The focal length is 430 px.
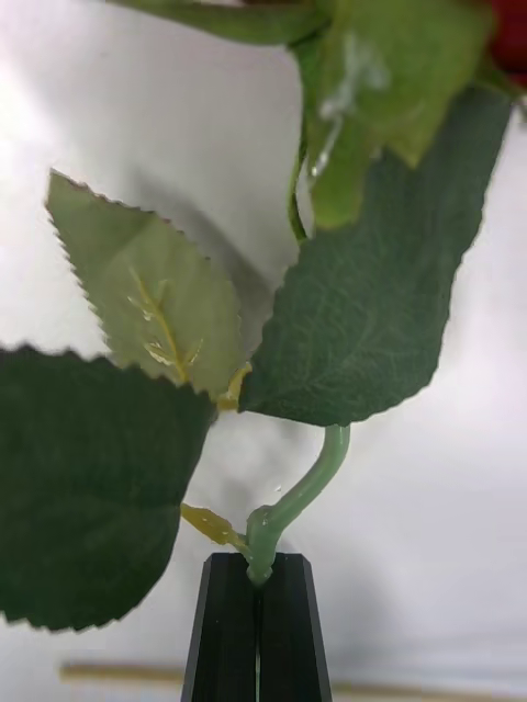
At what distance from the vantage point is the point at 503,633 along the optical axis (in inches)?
5.03

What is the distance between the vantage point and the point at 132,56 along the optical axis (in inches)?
3.18

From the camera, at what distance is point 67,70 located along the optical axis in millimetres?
81

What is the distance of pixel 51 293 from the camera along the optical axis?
95 millimetres

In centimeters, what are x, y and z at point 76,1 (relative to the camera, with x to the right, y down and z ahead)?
(-3.4, -6.4, 7.8)

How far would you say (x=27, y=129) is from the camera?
0.08 m

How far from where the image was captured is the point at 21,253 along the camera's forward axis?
92 mm

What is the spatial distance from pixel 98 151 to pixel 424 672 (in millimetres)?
170

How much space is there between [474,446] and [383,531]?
3.3cm

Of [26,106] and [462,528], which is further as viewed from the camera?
[462,528]

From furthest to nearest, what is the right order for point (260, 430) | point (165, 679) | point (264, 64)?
point (165, 679) → point (260, 430) → point (264, 64)

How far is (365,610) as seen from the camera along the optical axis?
124 mm

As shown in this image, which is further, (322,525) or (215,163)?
(322,525)

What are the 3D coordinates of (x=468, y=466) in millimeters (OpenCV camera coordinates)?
(53, 30, 110)

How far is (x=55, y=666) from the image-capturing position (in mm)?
130

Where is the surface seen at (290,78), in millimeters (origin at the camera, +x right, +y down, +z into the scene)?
(6, -53, 82)

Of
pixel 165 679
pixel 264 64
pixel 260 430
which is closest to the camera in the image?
pixel 264 64

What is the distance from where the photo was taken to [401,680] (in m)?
0.13

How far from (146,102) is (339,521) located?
0.355 ft

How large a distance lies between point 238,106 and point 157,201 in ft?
0.08

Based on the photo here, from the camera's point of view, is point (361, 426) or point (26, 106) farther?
point (361, 426)

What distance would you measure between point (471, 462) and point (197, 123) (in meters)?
0.10

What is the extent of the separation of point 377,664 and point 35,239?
15.2 cm
